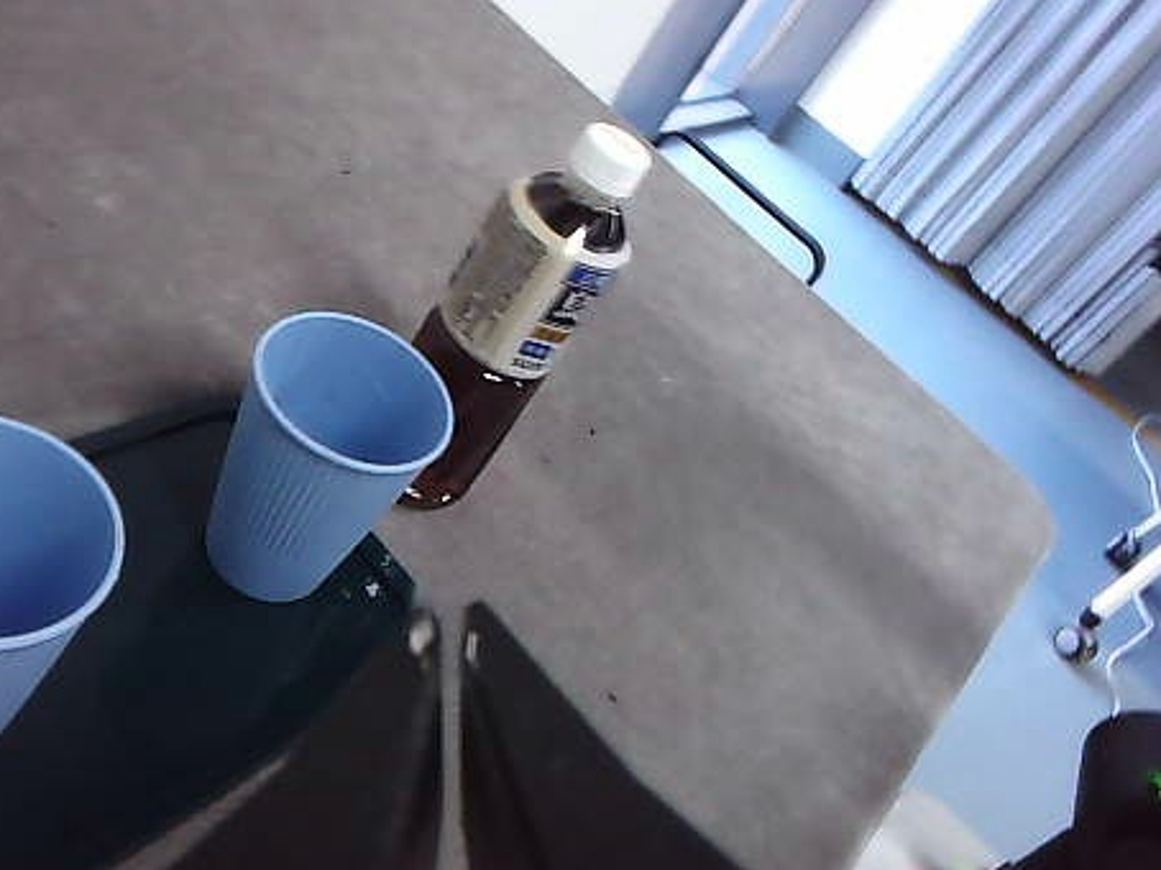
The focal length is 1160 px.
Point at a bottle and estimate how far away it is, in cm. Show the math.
Location: (548, 246)
Edge pixels: (453, 275), (558, 347)
Size in pixels = sqrt((558 - 453)^2 + (347 - 275)^2) = 127 px
Real size: about 5.9 cm
Distance from the camera = focal length * real size / size in pixels = 1160 * 5.9 / 127 = 53.9 cm
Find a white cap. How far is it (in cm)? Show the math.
Location: (612, 157)
Edge pixels: (576, 139), (640, 178)
Size in pixels = sqrt((640 - 576)^2 + (178 - 139)^2) = 75 px
Real size: about 3.2 cm
Distance from the camera = focal length * real size / size in pixels = 1160 * 3.2 / 75 = 49.5 cm
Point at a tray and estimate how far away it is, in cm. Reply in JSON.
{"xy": [190, 681], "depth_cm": 45.7}
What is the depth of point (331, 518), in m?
0.46
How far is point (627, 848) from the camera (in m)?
0.08
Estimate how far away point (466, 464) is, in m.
0.58
